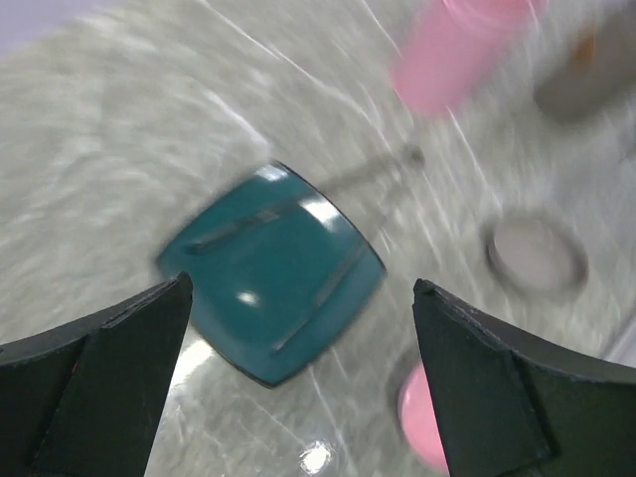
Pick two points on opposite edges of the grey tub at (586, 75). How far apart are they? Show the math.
Physical size: about 8.5 cm
Edges: (577, 39), (616, 98)
Apparent size = sqrt((616 - 577)^2 + (98 - 39)^2) = 71 px
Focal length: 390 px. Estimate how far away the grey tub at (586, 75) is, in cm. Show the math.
Distance = focal length * physical size / apparent size = 390 * 8.5 / 71 = 46.7 cm
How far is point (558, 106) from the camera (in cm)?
51.1
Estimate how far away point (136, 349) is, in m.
0.105
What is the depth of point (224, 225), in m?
0.394
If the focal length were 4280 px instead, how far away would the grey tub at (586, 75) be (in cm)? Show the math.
Distance = focal length * physical size / apparent size = 4280 * 8.5 / 71 = 512.4 cm
